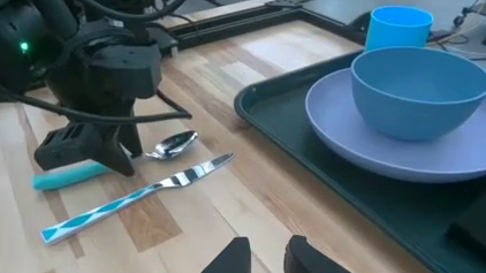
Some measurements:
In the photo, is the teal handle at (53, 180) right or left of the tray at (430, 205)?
left
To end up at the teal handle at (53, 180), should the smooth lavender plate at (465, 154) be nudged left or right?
left
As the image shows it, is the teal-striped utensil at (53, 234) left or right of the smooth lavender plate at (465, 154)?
left
